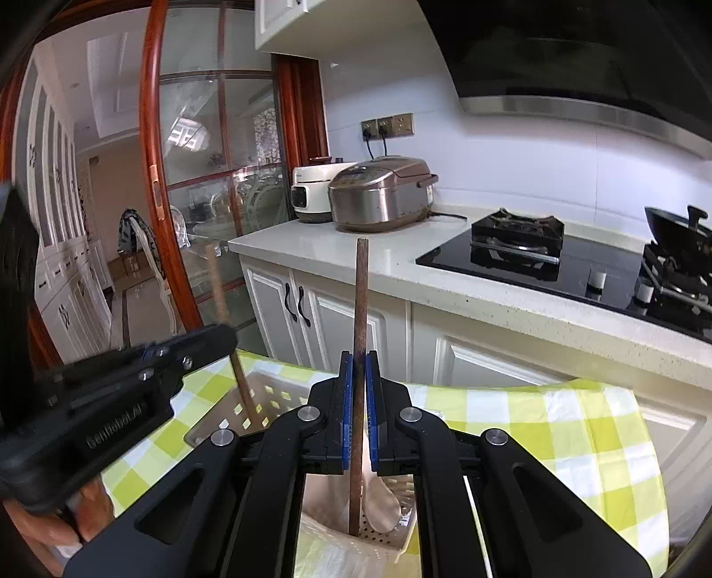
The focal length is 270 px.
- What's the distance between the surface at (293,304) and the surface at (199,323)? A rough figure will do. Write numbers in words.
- Twenty-two inches
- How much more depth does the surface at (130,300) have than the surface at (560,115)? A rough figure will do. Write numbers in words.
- Ninety-four inches
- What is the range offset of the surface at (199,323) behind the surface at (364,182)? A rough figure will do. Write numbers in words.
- Thirteen inches
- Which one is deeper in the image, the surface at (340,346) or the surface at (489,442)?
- The surface at (340,346)
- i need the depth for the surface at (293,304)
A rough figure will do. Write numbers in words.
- Thirty-two inches
